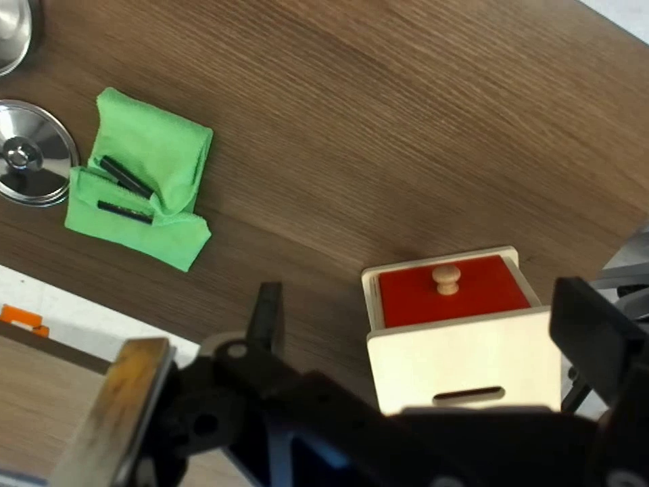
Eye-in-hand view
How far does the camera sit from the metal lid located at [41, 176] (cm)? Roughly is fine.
~47 cm
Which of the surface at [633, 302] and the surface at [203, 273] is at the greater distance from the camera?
the surface at [633, 302]
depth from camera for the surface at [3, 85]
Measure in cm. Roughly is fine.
~43 cm
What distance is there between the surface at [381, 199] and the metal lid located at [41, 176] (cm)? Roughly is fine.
~31 cm
